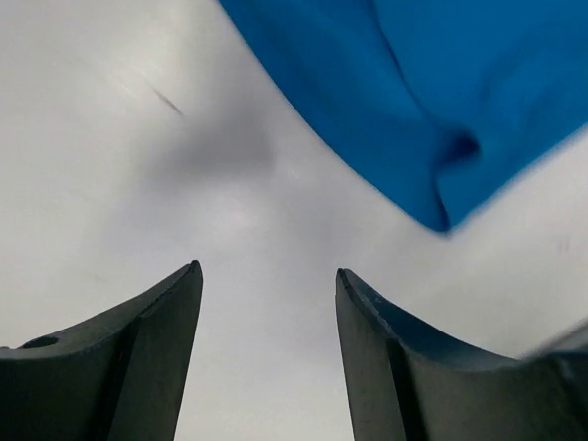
Prompt: How far from point 75,27 is point 491,250? Measure in cm. Number only.
Response: 28.4

Prompt: Between point 295,67 and point 158,369, how far is it? Measure in cm. Number only.
Response: 16.6

Prompt: Point 295,67 and point 491,250: which is further from the camera?
Response: point 491,250

Prompt: Can you tell how far point 78,361 is from the camera? Measure in cm. Number only.
Response: 6.1

Prompt: What distance is there between point 78,361 and point 221,36? Measure in cm. Number only.
Response: 17.8

Prompt: Point 158,369 is how far from the camera? Measure in cm. Number only.
Response: 9.9

Prompt: Pick the farther one: point 221,36 or point 206,218.
Response: point 206,218

